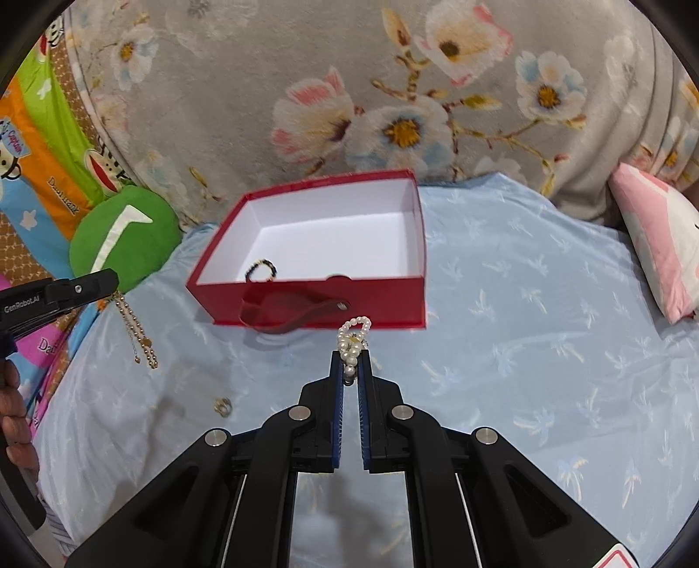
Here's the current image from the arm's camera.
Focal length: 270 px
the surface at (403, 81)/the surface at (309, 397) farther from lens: the surface at (403, 81)
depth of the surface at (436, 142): 45.4 cm
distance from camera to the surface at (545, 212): 41.6 cm
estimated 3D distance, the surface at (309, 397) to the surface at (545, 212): 55.0 cm
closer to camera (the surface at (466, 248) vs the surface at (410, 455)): the surface at (410, 455)
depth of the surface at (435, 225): 46.1 cm
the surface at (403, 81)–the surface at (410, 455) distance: 50.9 cm
